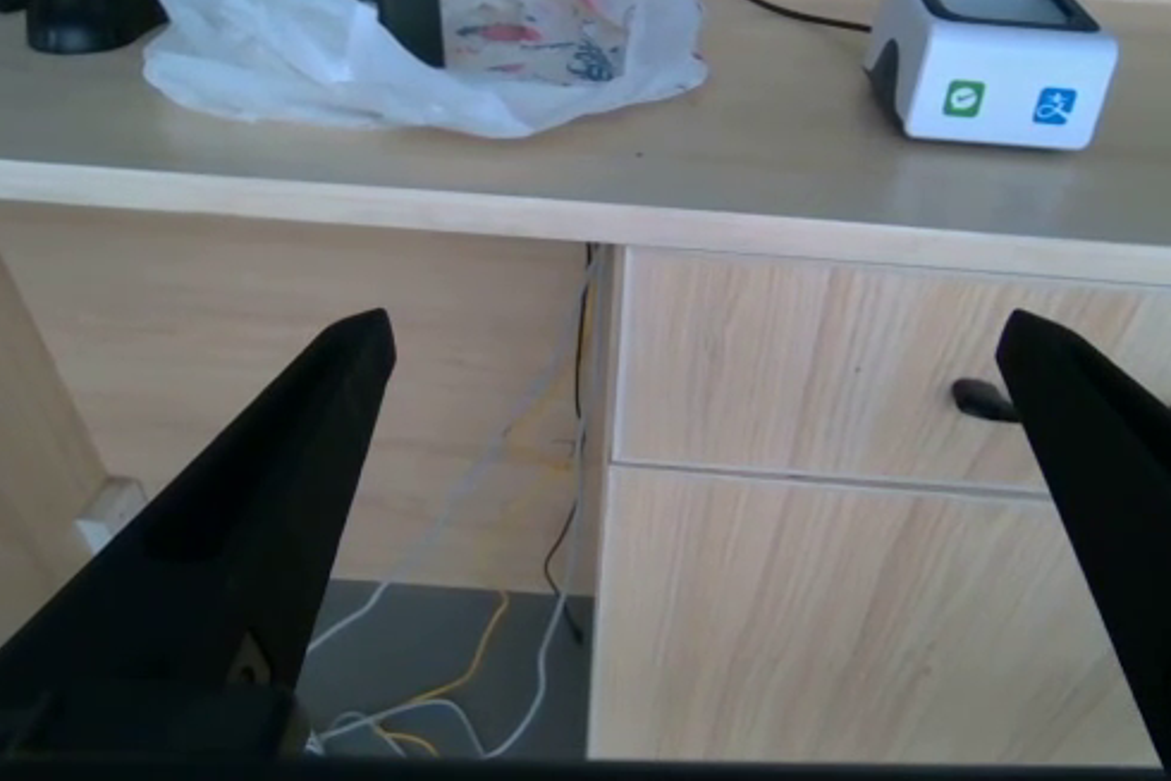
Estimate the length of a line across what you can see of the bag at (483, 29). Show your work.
Real size ≈ 28.2 cm
Opposite edges: (166, 29), (699, 29)
Apparent size = 699 − 166 = 533 px
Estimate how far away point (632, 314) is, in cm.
36.3
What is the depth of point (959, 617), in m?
0.491
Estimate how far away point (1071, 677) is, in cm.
52.6
